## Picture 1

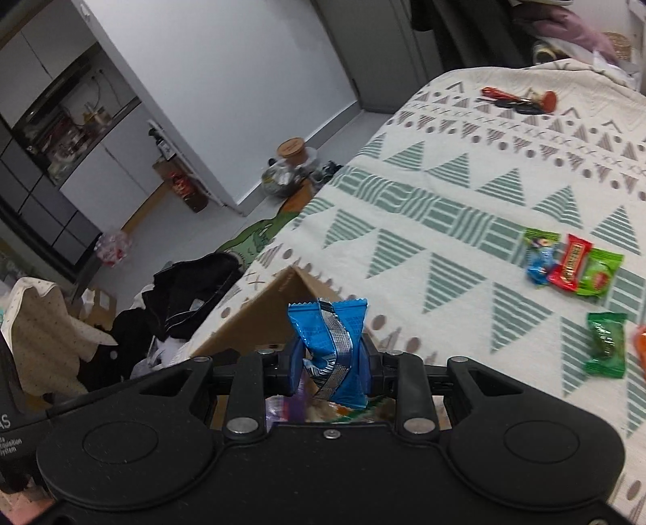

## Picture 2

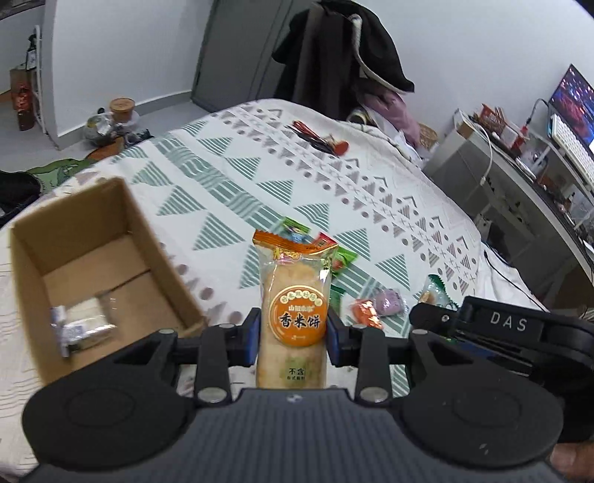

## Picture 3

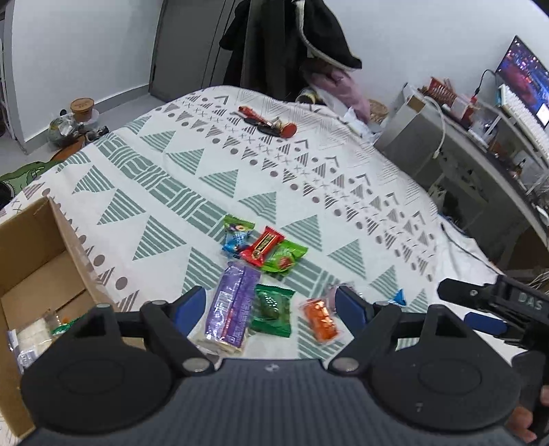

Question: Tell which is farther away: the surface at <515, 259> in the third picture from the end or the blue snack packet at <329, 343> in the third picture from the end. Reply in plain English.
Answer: Of the surface at <515, 259> in the third picture from the end and the blue snack packet at <329, 343> in the third picture from the end, the one sitting further away is the surface at <515, 259> in the third picture from the end.

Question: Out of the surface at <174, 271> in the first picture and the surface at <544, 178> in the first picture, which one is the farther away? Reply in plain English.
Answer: Of the surface at <174, 271> in the first picture and the surface at <544, 178> in the first picture, the more distant from the viewpoint is the surface at <174, 271> in the first picture.

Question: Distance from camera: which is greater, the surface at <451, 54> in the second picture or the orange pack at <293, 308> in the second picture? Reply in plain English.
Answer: Between the orange pack at <293, 308> in the second picture and the surface at <451, 54> in the second picture, the one that lies farther from the camera is the surface at <451, 54> in the second picture.

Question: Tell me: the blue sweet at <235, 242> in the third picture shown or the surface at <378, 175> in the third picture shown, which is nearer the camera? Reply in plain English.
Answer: Between the blue sweet at <235, 242> in the third picture shown and the surface at <378, 175> in the third picture shown, the one closer to the camera is the blue sweet at <235, 242> in the third picture shown.

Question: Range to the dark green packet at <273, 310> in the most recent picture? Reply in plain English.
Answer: The camera depth at the dark green packet at <273, 310> in the most recent picture is 0.280 meters.

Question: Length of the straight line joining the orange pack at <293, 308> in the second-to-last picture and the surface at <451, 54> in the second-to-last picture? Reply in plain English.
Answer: The real-world distance between the orange pack at <293, 308> in the second-to-last picture and the surface at <451, 54> in the second-to-last picture is approximately 1.189 meters.

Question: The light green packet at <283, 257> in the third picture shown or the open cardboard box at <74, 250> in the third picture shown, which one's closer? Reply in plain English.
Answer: Checking the open cardboard box at <74, 250> in the third picture shown against the light green packet at <283, 257> in the third picture shown, the one with less depth is the open cardboard box.

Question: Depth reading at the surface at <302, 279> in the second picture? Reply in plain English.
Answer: The range from the camera to the surface at <302, 279> in the second picture is 0.131 meters.

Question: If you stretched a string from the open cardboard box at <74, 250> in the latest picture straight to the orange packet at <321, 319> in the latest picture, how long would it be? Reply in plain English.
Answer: A string stretched from the open cardboard box at <74, 250> in the latest picture to the orange packet at <321, 319> in the latest picture would measure 0.284 meters.

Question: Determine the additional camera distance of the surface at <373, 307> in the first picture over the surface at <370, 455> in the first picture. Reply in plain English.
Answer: With the surface at <370, 455> in the first picture set to zero depth, the surface at <373, 307> in the first picture sits at 0.276 meters.

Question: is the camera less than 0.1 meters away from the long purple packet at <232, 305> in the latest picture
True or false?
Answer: false

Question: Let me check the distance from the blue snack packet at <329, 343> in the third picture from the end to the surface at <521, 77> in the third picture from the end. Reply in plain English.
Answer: A straight line from the blue snack packet at <329, 343> in the third picture from the end to the surface at <521, 77> in the third picture from the end would be 0.639 meters long.

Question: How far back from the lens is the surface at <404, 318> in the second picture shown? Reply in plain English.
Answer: The surface at <404, 318> in the second picture shown is at a depth of 0.387 meters.

